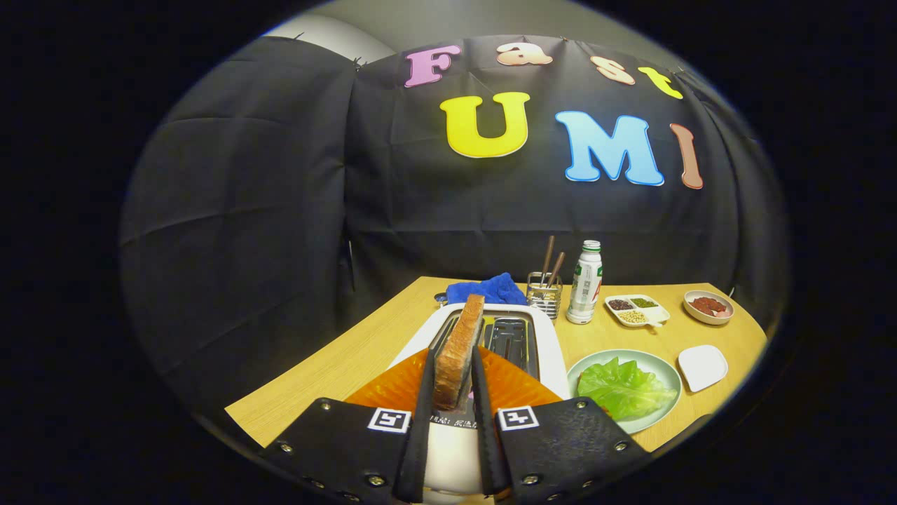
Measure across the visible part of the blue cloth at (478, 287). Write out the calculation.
Real span ≈ 16.1 cm
Edges: (448, 287), (519, 288)
Span in the image = √((519 − 448)² + (288 − 287)²) = 71 px
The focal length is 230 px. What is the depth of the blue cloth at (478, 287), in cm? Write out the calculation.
Distance from the camera = focal length × real span / span in the image = 230 × 16.1 / 71 = 52.2 cm
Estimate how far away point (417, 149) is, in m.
0.722
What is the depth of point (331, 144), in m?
0.718
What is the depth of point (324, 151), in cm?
69.7
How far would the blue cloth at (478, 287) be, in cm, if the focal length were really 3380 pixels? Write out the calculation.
Distance from the camera = focal length × real span / span in the image = 3380 × 16.1 / 71 = 766.5 cm
